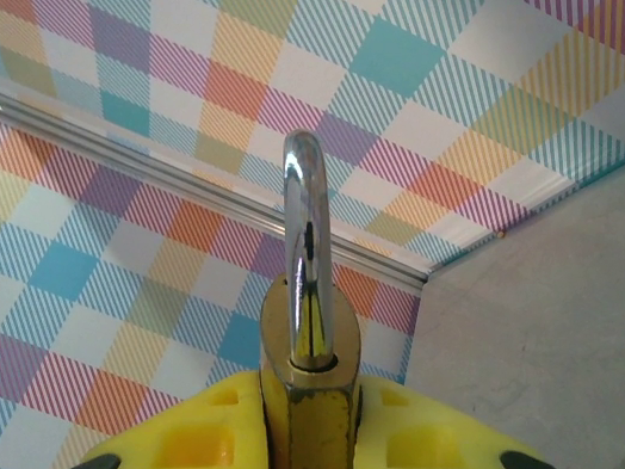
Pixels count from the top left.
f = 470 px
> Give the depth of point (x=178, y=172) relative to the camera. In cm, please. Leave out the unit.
92.0
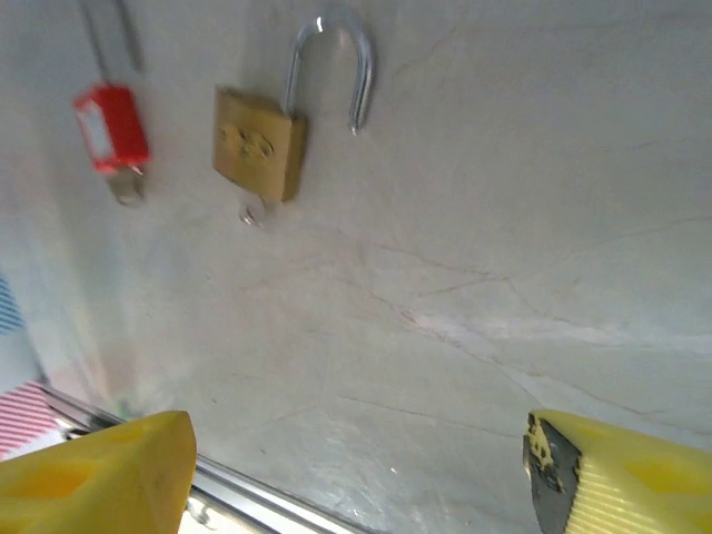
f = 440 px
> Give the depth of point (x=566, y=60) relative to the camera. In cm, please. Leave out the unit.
12.5
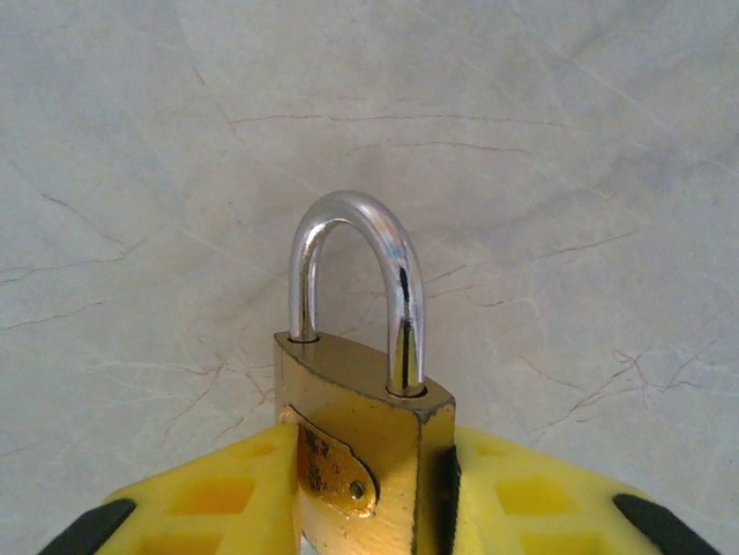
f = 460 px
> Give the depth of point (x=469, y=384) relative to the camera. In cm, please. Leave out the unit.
11.6
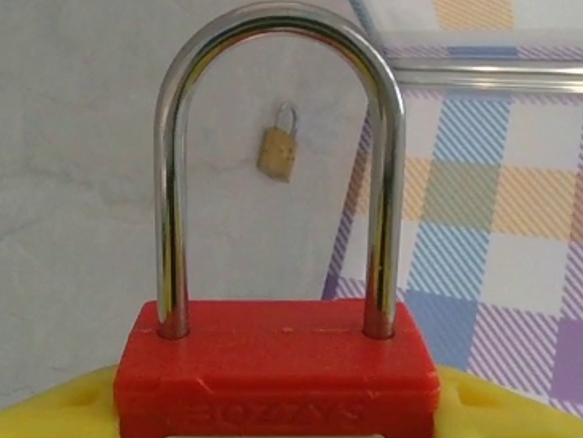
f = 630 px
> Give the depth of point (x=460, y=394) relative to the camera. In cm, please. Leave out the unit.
8.5
